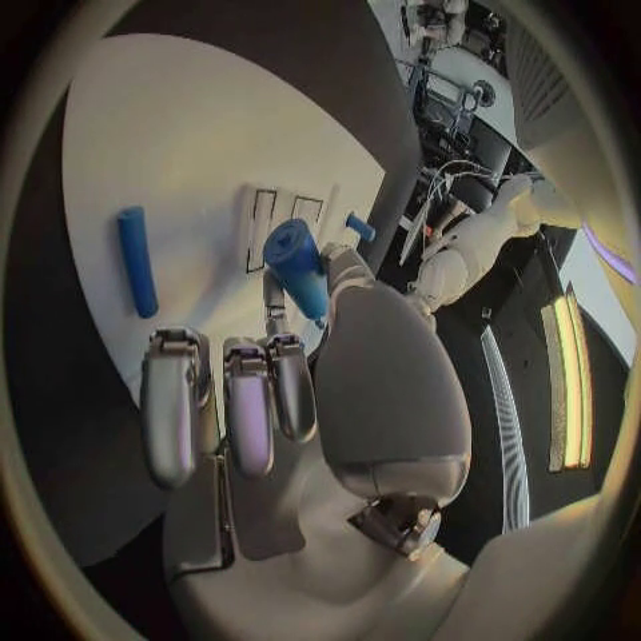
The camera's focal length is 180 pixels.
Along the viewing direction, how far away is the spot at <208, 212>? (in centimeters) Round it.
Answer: Maybe 10 centimeters.
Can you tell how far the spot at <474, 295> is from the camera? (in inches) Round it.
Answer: Maybe 89 inches.
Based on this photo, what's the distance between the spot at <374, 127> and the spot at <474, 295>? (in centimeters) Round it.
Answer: Roughly 326 centimeters in a straight line.
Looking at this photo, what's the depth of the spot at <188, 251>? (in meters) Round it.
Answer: It's roughly 0.10 meters from the lens.
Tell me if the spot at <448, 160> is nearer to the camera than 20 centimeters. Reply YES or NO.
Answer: NO
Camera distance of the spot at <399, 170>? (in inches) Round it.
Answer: Close to 13 inches.
